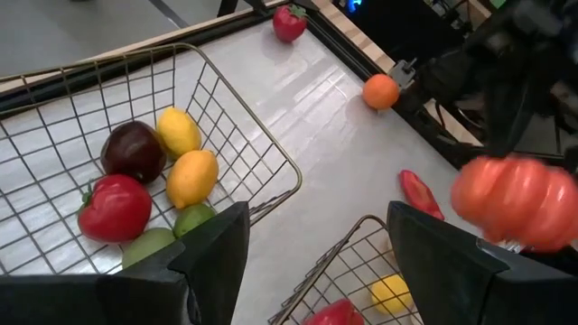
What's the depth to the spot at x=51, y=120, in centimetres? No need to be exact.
That's 36 centimetres.
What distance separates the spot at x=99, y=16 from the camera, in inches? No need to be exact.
That's 62 inches.
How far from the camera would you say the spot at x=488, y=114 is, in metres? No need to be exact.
The depth is 0.24 metres.
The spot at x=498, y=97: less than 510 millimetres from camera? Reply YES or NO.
YES
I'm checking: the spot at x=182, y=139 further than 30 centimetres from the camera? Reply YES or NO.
YES
